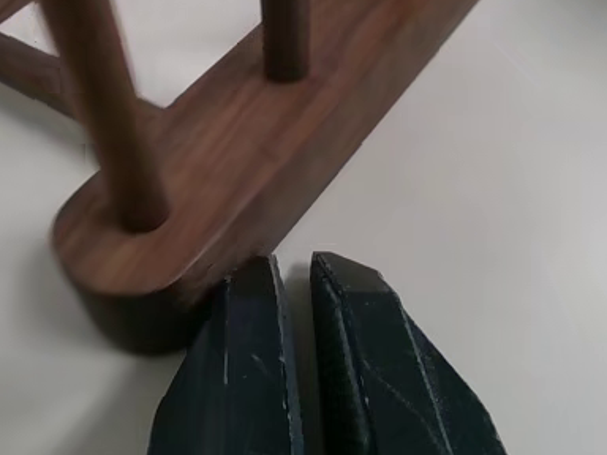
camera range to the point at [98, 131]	8 centimeters.
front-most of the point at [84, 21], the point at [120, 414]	The point at [84, 21].
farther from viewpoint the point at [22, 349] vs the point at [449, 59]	The point at [449, 59].
